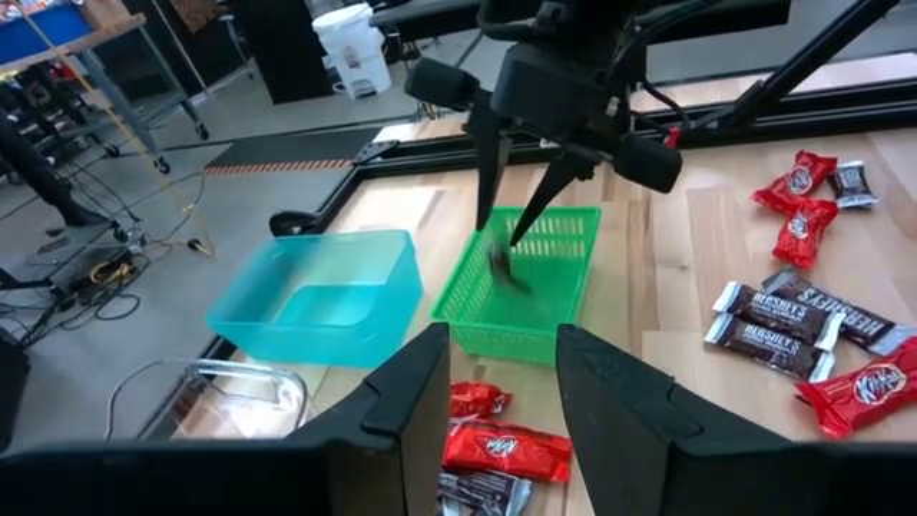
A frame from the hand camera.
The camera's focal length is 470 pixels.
range to the green basket: 44 centimetres
the teal bin near [317, 307] → the green basket near [492, 303] length: 20 centimetres
the teal bin near [317, 307] span across: 20 centimetres
